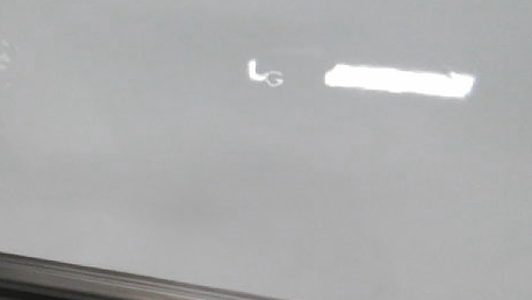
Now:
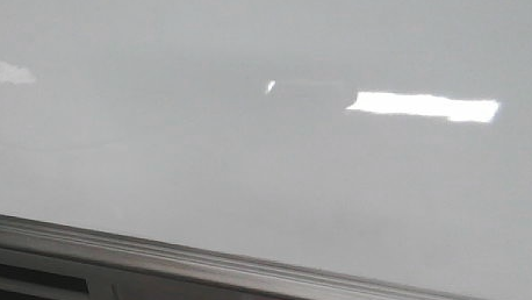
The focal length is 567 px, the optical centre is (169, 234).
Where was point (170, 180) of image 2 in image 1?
[156, 224]
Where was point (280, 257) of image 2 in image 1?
[253, 290]
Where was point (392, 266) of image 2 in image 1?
[349, 298]
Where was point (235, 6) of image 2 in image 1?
[209, 78]
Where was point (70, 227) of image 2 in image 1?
[69, 264]
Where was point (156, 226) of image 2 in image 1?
[145, 263]
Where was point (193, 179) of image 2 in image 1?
[176, 223]
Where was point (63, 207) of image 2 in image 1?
[62, 247]
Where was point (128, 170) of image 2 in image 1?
[119, 215]
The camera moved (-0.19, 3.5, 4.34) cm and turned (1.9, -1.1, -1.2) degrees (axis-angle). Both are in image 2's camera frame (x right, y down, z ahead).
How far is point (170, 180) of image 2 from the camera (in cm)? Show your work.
Match in image 1: (156, 224)
Lens distortion: small
Corrected for the turn = (156, 224) rotated by (-1.9, 1.1, 1.2) degrees = (167, 243)
Disparity in y = 243 − 180 = 63 px
Pixels from centre = 243 − 234 = 9 px
Depth = (focal length × move down − pixels from centre × move ahead) ÷ disparity = (567 × 3.5 − 9 × 4.34) ÷ 63 = (1984.5 − 39.06) ÷ 63 = 1945.44 ÷ 63 = 30.9 cm
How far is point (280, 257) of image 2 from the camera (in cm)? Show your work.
Match in image 1: (253, 290)
Lens distortion: small
Corrected for the turn = (253, 290) rotated by (-1.9, 1.1, 1.2) degrees = (263, 311)
Disparity in y = 311 − 257 = 54 px
Pixels from centre = 311 − 234 = 77 px
Depth = (focal length × move down − pixels from centre × move ahead) ÷ disparity = (567 × 3.5 − 77 × 4.34) ÷ 54 = (1984.5 − 334.18) ÷ 54 = 1650.32 ÷ 54 = 30.6 cm
